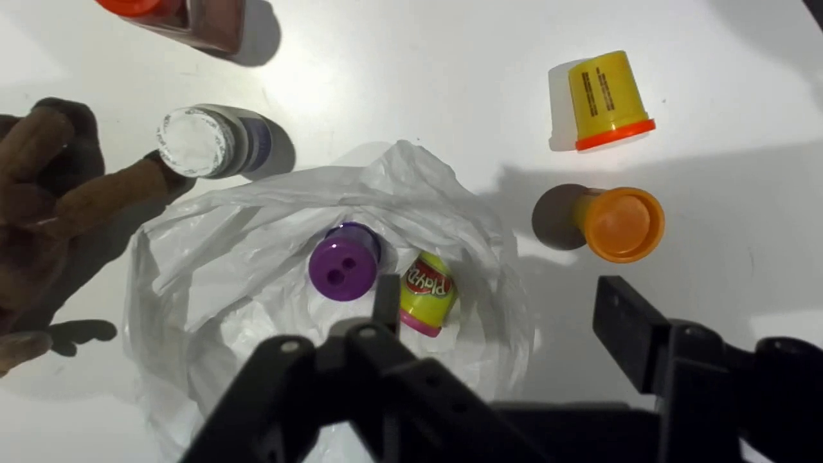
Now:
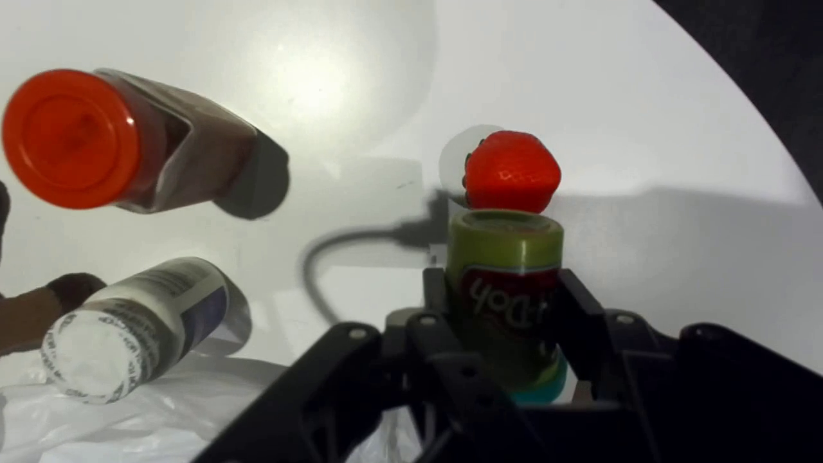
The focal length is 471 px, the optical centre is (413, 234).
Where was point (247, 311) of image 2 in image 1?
[287, 137]
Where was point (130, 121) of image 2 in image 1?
out of view
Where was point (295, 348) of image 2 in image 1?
[332, 153]
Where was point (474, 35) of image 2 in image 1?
out of view
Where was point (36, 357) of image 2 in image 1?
[155, 227]
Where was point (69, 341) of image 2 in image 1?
[172, 134]
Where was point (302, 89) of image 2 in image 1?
out of view
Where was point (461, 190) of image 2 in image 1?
out of view
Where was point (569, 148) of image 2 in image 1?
out of view
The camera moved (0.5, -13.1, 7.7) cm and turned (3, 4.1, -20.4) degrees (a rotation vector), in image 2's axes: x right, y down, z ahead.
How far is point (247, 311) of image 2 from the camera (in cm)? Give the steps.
Same point in image 1: (287, 137)
Lens distortion: small
Corrected for the turn = (287, 137) rotated by (-3, -4.1, 20.4) degrees = (291, 116)
Shift in y = 116 - 311 = -195 px
Pixels from centre = 116 - 234 = -118 px
Depth = (focal length * move down - pixels from centre * move ahead) / shift = (471 * (-13.1) - (-118) * 7.7) / (-195) = (-6170.1 - (-908.6)) / (-195) = -5261.5 / (-195) = 27.0 cm
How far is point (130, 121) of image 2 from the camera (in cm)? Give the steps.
Same point in image 1: out of view, so can't triangulate
Depth ≈ 15.0 cm
